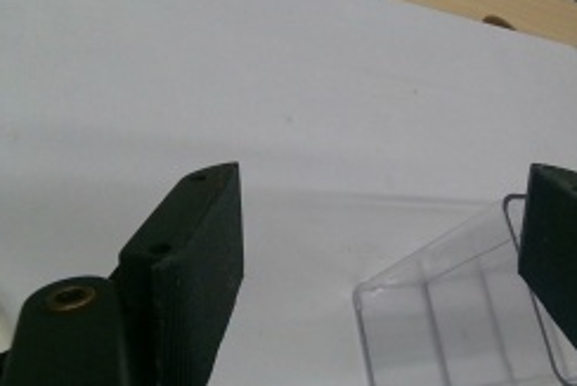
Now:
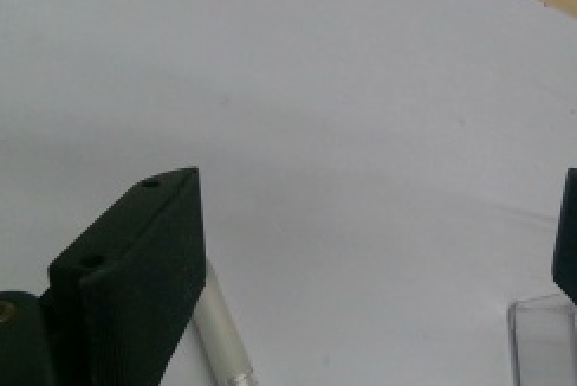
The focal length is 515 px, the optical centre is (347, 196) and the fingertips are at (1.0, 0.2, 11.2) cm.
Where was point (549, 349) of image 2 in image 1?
[401, 323]
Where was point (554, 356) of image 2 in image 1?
[407, 329]
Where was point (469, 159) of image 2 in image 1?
[300, 154]
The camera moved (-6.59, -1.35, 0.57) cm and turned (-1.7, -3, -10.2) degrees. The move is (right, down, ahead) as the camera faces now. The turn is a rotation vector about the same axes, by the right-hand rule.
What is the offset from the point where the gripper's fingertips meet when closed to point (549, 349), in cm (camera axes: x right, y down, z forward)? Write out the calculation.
In image 1: (401, 323)
Lens distortion: small
With the camera's turn undone = (401, 323) rotated by (1.7, 3, 10.2) degrees = (406, 318)
Disparity in x = 406 - 549 = -143 px
Pixels from centre = 406 - 347 = 59 px
Depth = (focal length * move right - pixels from centre * move ahead) / disparity = (515 * (-6.59) - 59 * 0.57) / (-143) = (-3393.85 - 33.63) / (-143) = -3427.48 / (-143) = 24.0 cm
Right of the camera = (x - centre x) * depth / focal length = (549 - 347) * 24.0 / 515 = 9.4 cm
Down from the camera = (y - centre y) * depth / focal length = (349 - 196) * 24.0 / 515 = 7.1 cm
From the fingertips = (right, down, depth) - fingertips = (9.4, 7.1, 24.0) - (1.0, 0.2, 11.2) = (8.4, 6.9, 12.8) cm
Between the fingers? no
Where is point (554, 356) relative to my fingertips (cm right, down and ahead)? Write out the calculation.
In image 1: (407, 329)
Lens distortion: small
With the camera's turn undone = (407, 329) rotated by (1.7, 3, 10.2) degrees = (411, 325)
Disparity in x = 411 - 554 = -143 px
Pixels from centre = 411 - 347 = 64 px
Depth = (focal length * move right - pixels from centre * move ahead) / disparity = (515 * (-6.59) - 64 * 0.57) / (-143) = (-3393.85 - 36.48) / (-143) = -3430.33 / (-143) = 24.0 cm
Right of the camera = (x - centre x) * depth / focal length = (554 - 347) * 24.0 / 515 = 9.6 cm
Down from the camera = (y - centre y) * depth / focal length = (356 - 196) * 24.0 / 515 = 7.5 cm
From the fingertips = (right, down, depth) - fingertips = (9.6, 7.5, 24.0) - (1.0, 0.2, 11.2) = (8.6, 7.3, 12.8) cm
Between the fingers? no
